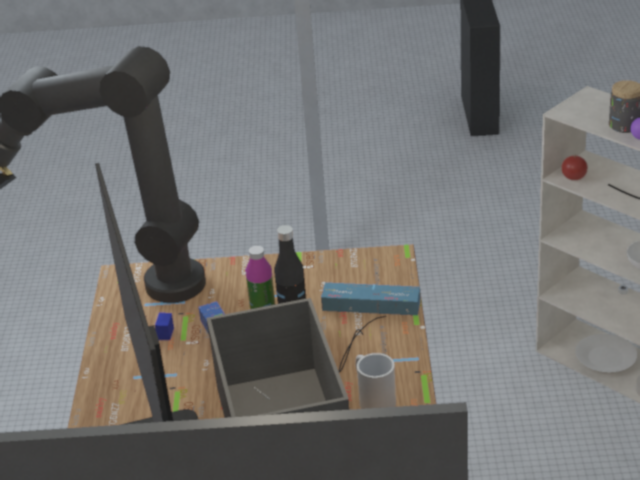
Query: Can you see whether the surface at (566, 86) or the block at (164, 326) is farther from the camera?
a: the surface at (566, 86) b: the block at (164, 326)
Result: a
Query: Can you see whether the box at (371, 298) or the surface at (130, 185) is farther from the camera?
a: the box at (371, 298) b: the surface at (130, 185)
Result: b
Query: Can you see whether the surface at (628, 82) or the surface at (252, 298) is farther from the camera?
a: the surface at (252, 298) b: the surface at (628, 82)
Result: b
